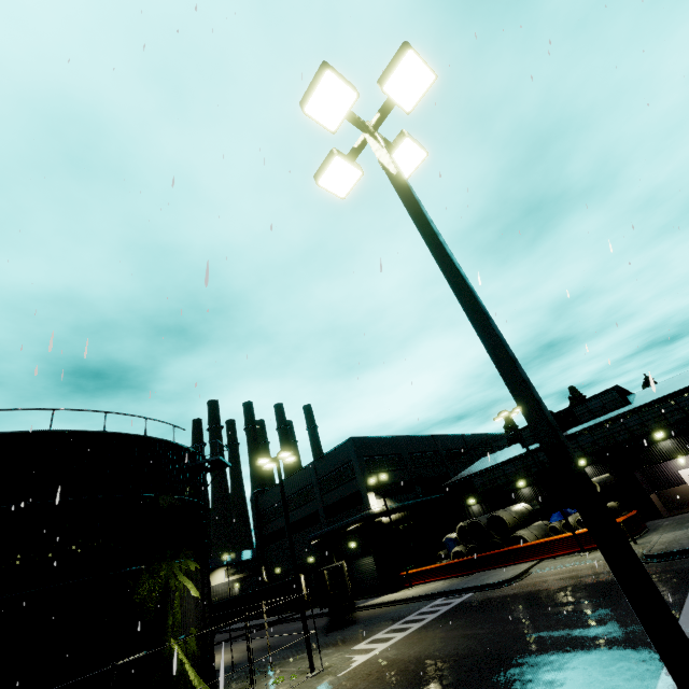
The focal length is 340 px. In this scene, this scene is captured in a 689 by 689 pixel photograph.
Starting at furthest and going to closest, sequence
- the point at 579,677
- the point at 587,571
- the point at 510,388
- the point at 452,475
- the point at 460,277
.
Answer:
the point at 452,475 → the point at 587,571 → the point at 579,677 → the point at 460,277 → the point at 510,388

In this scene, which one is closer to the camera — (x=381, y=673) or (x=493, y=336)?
(x=493, y=336)

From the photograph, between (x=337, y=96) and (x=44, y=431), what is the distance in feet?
60.3

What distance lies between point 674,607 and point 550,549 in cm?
1470

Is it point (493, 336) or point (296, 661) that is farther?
point (296, 661)

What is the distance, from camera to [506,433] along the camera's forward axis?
202 ft

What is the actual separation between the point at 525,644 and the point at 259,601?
35.6 metres

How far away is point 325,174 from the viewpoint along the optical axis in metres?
6.23

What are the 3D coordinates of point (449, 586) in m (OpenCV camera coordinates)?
(7.81, 17.98, 25.62)

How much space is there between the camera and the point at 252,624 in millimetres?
41312

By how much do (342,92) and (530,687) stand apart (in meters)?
14.4

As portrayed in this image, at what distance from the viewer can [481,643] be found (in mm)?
13359

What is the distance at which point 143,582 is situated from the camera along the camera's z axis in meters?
15.2

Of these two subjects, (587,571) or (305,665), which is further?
(587,571)

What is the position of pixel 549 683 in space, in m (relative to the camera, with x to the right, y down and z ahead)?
(5.42, 8.95, 9.10)

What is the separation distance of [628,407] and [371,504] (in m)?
25.4

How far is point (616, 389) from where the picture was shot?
32188 millimetres

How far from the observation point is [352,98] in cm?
530

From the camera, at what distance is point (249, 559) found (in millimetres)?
69312

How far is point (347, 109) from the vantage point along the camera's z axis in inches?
213

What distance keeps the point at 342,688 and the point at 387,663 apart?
2182 mm

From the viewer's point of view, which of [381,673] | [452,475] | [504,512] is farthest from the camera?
[452,475]

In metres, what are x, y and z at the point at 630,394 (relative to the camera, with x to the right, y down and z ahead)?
(27.90, 4.89, 33.62)
